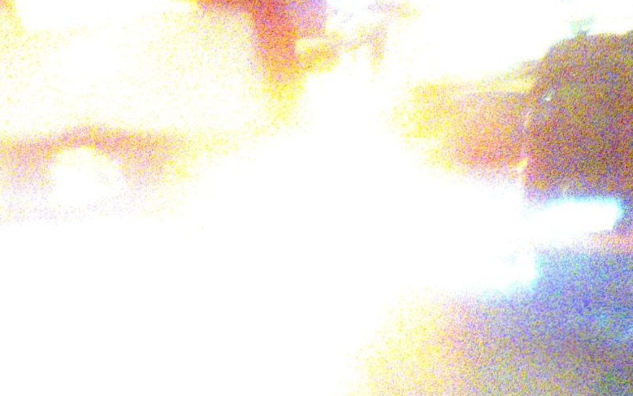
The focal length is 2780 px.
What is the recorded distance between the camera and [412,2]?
26583 millimetres

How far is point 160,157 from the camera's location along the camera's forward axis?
981 centimetres

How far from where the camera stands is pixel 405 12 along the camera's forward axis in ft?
87.4

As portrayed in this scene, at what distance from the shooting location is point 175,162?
388 inches

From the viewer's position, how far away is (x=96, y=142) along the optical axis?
9829 mm

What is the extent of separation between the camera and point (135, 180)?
984cm
